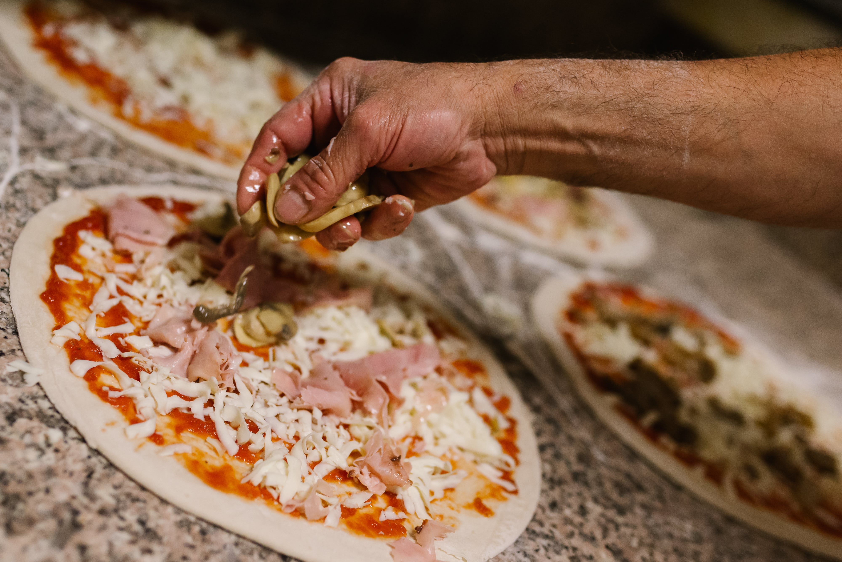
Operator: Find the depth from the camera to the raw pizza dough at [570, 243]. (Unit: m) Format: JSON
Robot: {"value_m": 0.664}
